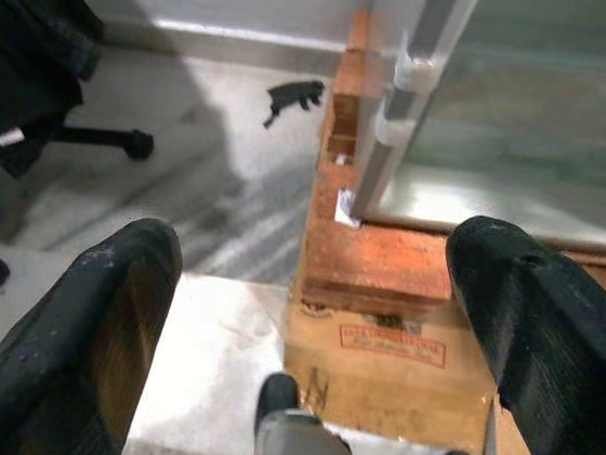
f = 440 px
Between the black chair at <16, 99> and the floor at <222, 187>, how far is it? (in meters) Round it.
Approximately 0.43 meters.
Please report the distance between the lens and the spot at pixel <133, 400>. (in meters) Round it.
Approximately 0.08 meters.
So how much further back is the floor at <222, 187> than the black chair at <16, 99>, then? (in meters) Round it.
Approximately 0.40 meters.
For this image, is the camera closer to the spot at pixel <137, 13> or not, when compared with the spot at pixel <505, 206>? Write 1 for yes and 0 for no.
0
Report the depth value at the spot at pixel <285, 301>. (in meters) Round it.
Approximately 0.77 meters.
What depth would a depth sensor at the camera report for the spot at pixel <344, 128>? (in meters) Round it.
Approximately 0.78 meters.
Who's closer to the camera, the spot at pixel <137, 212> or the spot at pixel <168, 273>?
The spot at pixel <168, 273>.
